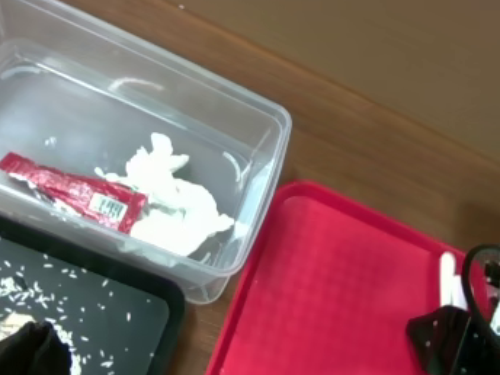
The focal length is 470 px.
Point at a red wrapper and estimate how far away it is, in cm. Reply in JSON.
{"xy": [101, 199], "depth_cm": 44.3}
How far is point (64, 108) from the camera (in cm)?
50.1
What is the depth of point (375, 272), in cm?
55.1
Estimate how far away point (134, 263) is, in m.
0.442
